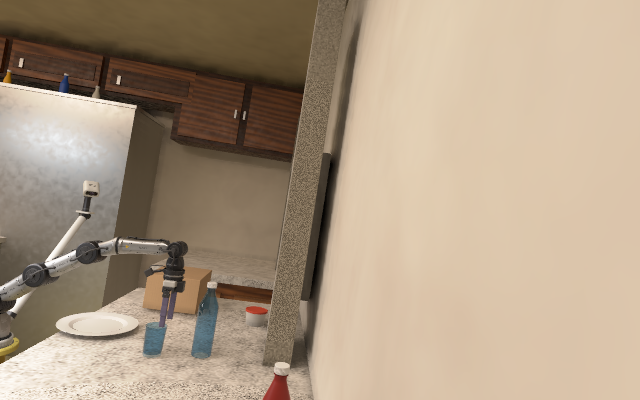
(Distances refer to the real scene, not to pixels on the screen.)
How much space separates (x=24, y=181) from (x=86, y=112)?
2.394ft

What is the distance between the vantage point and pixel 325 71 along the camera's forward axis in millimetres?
1397

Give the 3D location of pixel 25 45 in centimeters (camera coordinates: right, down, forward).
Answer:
(-258.2, -135.5, 335.4)

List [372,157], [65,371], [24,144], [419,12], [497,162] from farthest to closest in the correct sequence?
[24,144], [65,371], [372,157], [419,12], [497,162]

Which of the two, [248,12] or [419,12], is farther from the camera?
[248,12]

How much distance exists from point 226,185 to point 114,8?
5.905 feet

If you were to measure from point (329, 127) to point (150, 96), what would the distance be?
2.15 m

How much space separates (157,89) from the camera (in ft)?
11.29

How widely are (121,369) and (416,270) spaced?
1085 millimetres

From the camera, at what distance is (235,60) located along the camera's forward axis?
3315 mm

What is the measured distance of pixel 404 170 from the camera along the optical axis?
24.17 inches

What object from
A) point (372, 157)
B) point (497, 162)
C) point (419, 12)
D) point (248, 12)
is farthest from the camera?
point (248, 12)

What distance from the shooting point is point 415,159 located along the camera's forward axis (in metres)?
0.57

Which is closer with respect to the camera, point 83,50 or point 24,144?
point 24,144

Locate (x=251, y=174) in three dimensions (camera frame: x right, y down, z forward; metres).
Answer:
(-0.710, -0.264, 3.966)

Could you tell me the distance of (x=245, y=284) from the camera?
2.86 metres

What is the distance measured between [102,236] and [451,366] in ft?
10.91

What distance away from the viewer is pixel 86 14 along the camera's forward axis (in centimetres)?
284.2

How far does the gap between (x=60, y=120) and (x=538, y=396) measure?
3693 millimetres

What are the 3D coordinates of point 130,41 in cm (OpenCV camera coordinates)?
(-160.8, -134.5, 324.7)

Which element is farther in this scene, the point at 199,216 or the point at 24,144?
the point at 199,216

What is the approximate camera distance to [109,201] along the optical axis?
10.204 feet

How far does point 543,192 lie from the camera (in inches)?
10.83
